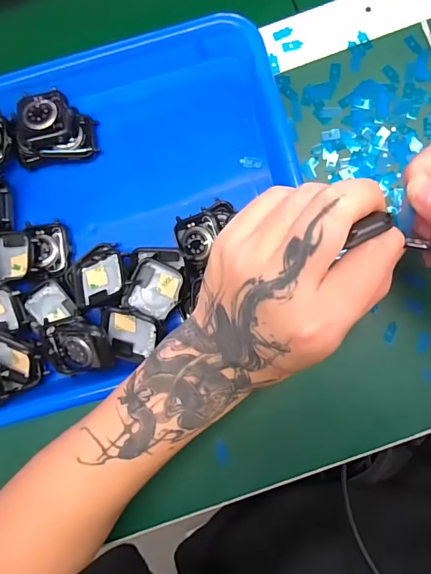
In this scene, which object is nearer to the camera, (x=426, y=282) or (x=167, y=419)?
(x=167, y=419)

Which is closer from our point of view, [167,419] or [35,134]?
[167,419]

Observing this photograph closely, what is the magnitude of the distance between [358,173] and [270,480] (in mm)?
247

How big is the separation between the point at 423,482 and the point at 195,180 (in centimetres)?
34.1

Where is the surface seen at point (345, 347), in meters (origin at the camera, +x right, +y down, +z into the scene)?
(0.104, 0.046, 0.295)

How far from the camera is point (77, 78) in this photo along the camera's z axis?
0.313m

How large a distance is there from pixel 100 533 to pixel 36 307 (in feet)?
0.536

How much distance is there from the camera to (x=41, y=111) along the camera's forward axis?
0.304 metres

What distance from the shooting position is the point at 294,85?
298 millimetres

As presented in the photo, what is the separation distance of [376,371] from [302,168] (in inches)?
6.63

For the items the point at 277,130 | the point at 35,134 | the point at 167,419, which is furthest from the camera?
the point at 35,134

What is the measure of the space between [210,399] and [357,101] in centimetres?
24.7

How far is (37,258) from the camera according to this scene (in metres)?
0.319

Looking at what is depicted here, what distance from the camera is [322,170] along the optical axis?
295 mm

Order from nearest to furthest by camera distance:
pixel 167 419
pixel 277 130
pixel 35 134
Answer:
pixel 167 419
pixel 277 130
pixel 35 134

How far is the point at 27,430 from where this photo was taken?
0.354 m

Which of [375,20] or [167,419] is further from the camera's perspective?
[375,20]

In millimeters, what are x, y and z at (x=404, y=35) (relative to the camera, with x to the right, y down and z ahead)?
(152, -201, 281)

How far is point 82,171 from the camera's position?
32.8 centimetres

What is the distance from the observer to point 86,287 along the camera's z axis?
1.031 feet

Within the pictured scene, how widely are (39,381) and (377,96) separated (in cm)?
33.9

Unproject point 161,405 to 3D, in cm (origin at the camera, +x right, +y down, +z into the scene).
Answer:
(-2.6, 6.3, 22.4)

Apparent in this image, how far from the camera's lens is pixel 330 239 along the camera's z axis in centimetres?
14.8
